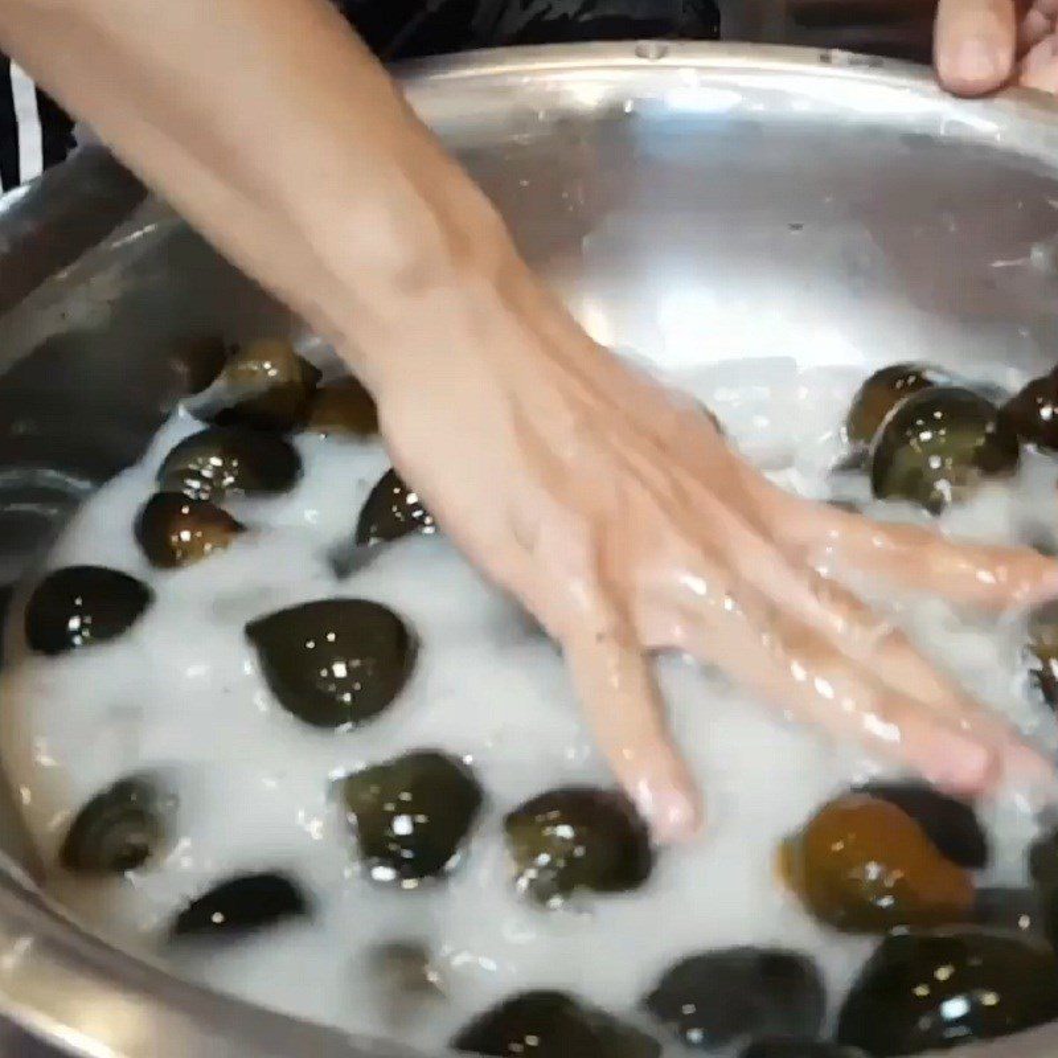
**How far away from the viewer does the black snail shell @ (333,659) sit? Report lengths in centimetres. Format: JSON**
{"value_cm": 56.3}

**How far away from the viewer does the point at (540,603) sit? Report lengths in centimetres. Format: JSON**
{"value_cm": 57.2}

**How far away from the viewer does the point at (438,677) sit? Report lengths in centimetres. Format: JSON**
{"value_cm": 59.0}

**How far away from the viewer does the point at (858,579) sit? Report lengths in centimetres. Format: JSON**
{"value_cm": 60.5}

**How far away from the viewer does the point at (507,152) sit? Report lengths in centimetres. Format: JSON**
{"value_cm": 71.1}

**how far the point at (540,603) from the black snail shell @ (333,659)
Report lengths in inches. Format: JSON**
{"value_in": 2.1}

